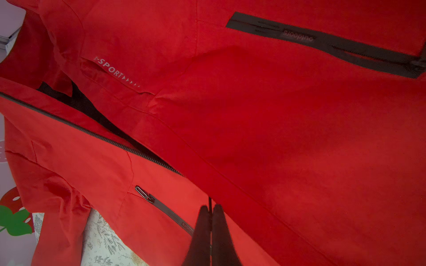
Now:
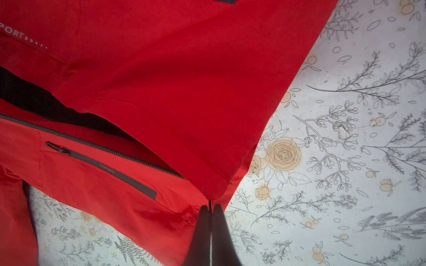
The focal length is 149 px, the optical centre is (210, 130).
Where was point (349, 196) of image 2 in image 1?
out of view
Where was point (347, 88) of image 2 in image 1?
out of view
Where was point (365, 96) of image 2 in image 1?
out of view
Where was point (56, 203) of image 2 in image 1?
[109, 234]
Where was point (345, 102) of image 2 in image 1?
out of view
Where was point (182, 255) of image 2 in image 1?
out of view
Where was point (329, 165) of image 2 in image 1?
out of view
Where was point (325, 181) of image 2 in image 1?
out of view
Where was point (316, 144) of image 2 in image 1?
out of view
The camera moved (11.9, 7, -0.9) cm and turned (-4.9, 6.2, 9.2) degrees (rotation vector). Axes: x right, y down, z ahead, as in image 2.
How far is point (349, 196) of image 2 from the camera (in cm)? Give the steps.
In image 1: out of view, so can't triangulate
Estimated depth ≈ 17.4 cm
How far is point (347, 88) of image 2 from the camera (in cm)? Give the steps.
In image 1: out of view, so can't triangulate
Estimated depth ≈ 15.5 cm
